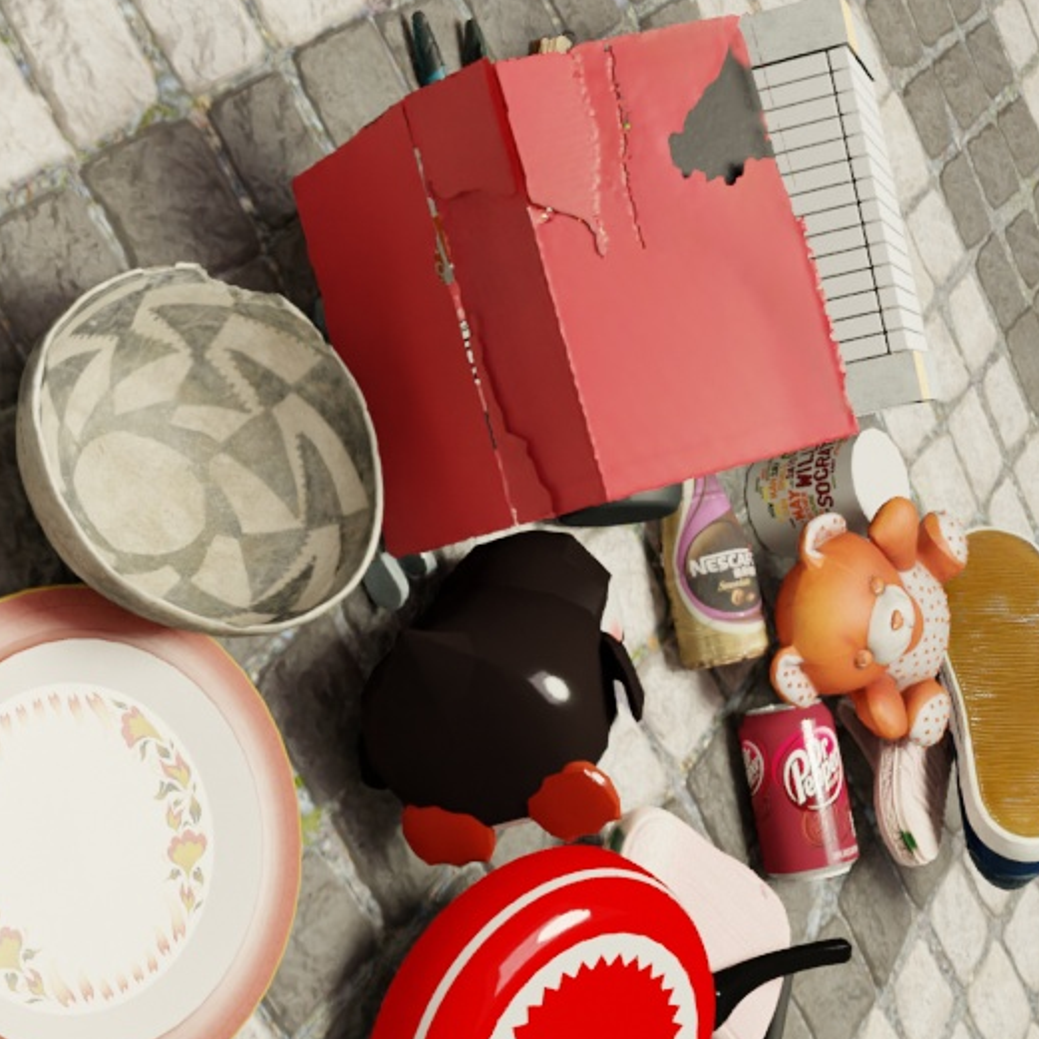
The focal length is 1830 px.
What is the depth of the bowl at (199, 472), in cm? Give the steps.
Edge pixels: (197, 265), (197, 633)
Actual span ≈ 17.0 cm
Apparent span = 633 − 265 = 368 px
Distance from the camera = focal length × actual span ÷ apparent span = 1830 × 17.0 ÷ 368 = 84.5 cm
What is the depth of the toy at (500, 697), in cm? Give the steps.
Edge pixels: (488, 542), (488, 862)
Actual span ≈ 16.9 cm
Apparent span = 862 − 542 = 320 px
Distance from the camera = focal length × actual span ÷ apparent span = 1830 × 16.9 ÷ 320 = 96.6 cm
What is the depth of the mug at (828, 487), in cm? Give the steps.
Edge pixels: (748, 522), (900, 453)
Actual span ≈ 11.8 cm
Apparent span = √((900 − 748)² + (522 − 453)²) = 167 px
Distance from the camera = focal length × actual span ÷ apparent span = 1830 × 11.8 ÷ 167 = 129.3 cm
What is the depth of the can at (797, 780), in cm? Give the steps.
Edge pixels: (781, 704), (814, 878)
Actual span ≈ 11.8 cm
Apparent span = √((814 − 781)² + (878 − 704)²) = 177 px
Distance from the camera = focal length × actual span ÷ apparent span = 1830 × 11.8 ÷ 177 = 122.0 cm
